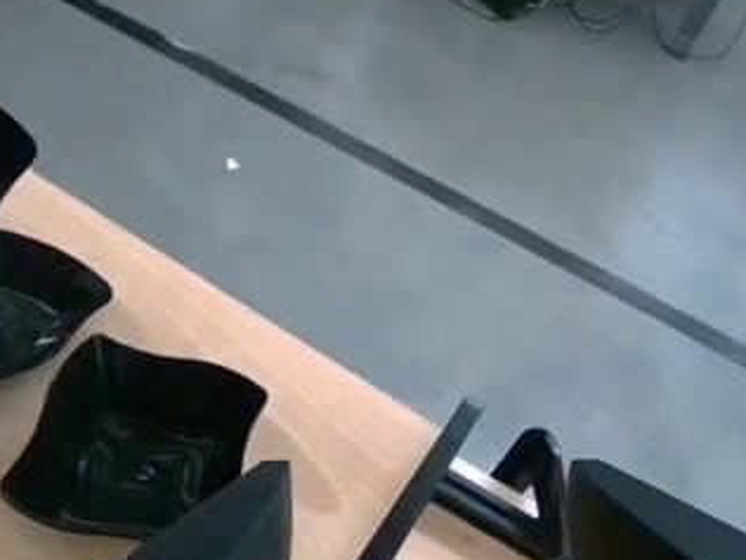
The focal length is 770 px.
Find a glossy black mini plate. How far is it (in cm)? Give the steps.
Pixel: (131, 454)
Endpoints: (102, 531), (162, 357)
Size in the image = sqrt((162 - 102)^2 + (531 - 357)^2) = 184 px
Actual size ≈ 8.2 cm
Distance = focal length * actual size / size in the image = 770 * 8.2 / 184 = 34.3 cm
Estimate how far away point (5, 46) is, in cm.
203.7
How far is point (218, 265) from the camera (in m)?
1.75
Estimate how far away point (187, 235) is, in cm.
178.5
